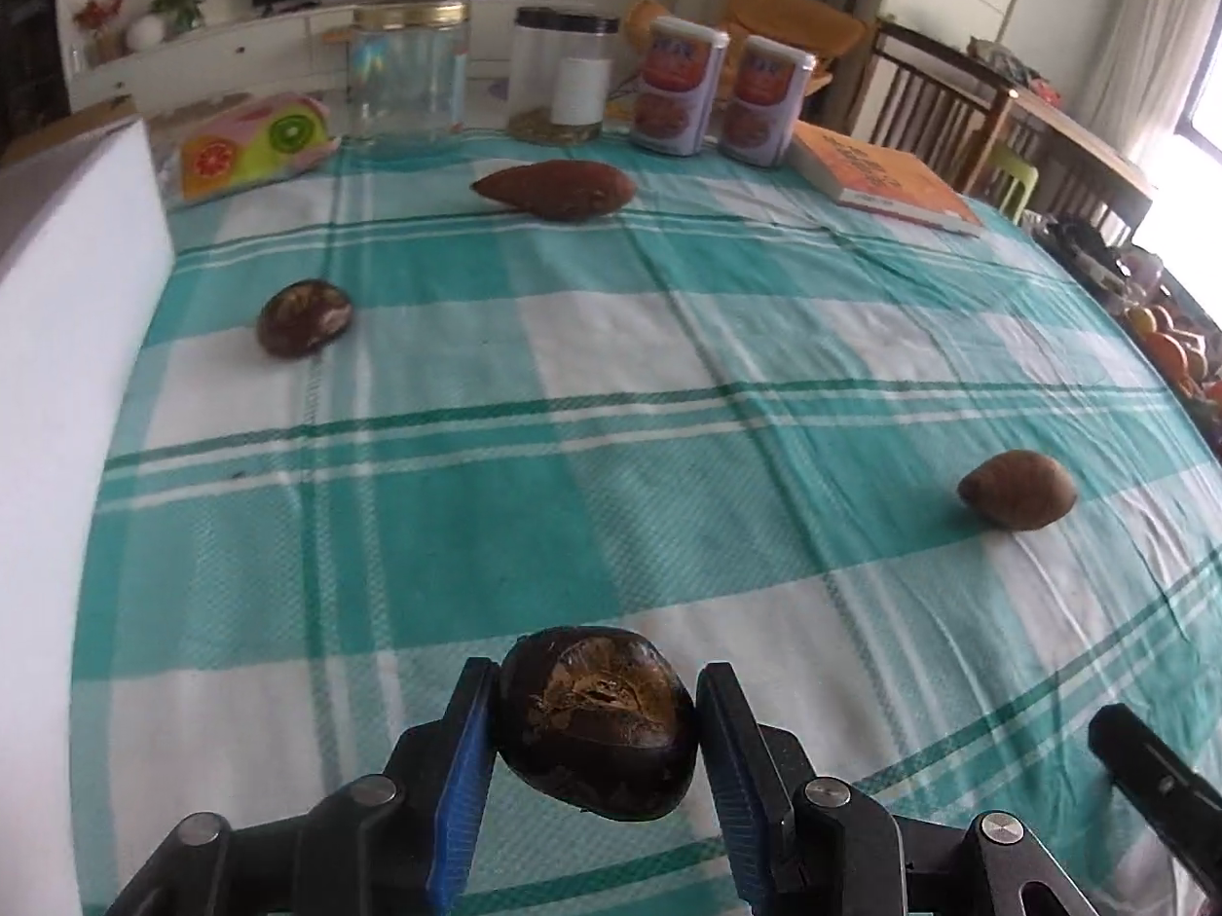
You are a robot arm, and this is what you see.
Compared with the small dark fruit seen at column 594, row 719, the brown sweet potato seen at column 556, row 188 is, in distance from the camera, farther.
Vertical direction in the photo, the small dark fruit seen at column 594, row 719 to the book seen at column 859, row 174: up.
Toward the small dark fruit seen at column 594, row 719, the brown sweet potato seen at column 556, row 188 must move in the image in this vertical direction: down.
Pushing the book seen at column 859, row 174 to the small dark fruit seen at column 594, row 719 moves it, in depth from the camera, closer
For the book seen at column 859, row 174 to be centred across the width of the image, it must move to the left.
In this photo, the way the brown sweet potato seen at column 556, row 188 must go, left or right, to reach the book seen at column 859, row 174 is right.
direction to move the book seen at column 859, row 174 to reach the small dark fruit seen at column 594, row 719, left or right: left
